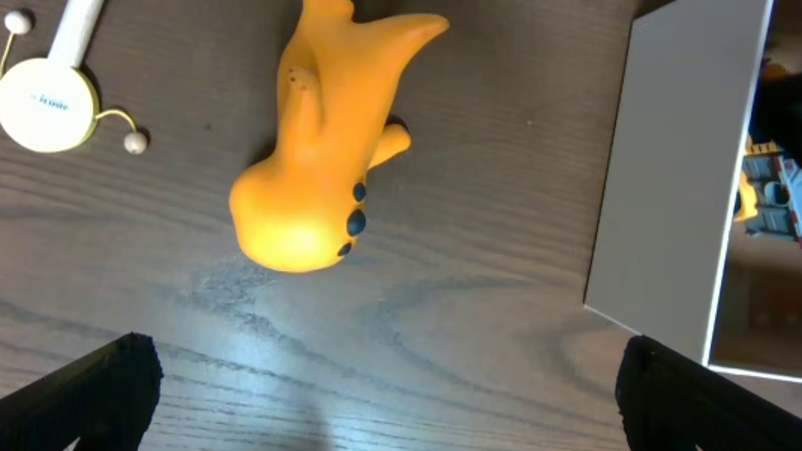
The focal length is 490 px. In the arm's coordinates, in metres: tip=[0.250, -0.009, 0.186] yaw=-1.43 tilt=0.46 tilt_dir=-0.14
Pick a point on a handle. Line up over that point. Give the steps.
Handle: at (81, 17)
Spot straight below the gripper: (338, 254)
Error right in the picture ≈ -0.136 m
Error up in the picture ≈ 0.122 m
Picture right, in the arm's axes = (cos(yaw), sin(yaw)) = (cos(-1.43), sin(-1.43)) = (0.140, -0.990)
Picture up, in the arm's axes = (-sin(yaw), cos(yaw)) = (0.990, 0.140)
Move = error right × picture right + error up × picture up = -0.136 × (0.140, -0.990) + 0.122 × (0.990, 0.140) = (0.102, 0.152) m
Target = tip + move = (0.250, -0.009) + (0.102, 0.152) = (0.352, 0.143) m
Length of the move = √(0.102² + 0.152²) = 0.183 m
Lined up before the move (within 0.02 m)? 0.183 ≥ 0.02, so no
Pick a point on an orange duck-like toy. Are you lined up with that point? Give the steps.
Orange duck-like toy: at (318, 144)
Spot straight below the gripper: (338, 254)
Error right in the picture ≈ -0.011 m
Error up in the picture ≈ 0.052 m
Picture right, in the arm's axes = (cos(yaw), sin(yaw)) = (cos(-1.43), sin(-1.43)) = (0.140, -0.990)
Picture up, in the arm's axes = (-sin(yaw), cos(yaw)) = (0.990, 0.140)
Move = error right × picture right + error up × picture up = -0.011 × (0.140, -0.990) + 0.052 × (0.990, 0.140) = (0.050, 0.018) m
Target = tip + move = (0.250, -0.009) + (0.050, 0.018) = (0.300, 0.009) m
Length of the move = √(0.050² + 0.018²) = 0.053 m
Lined up (within 0.02 m)? 0.053 ≥ 0.02, so no
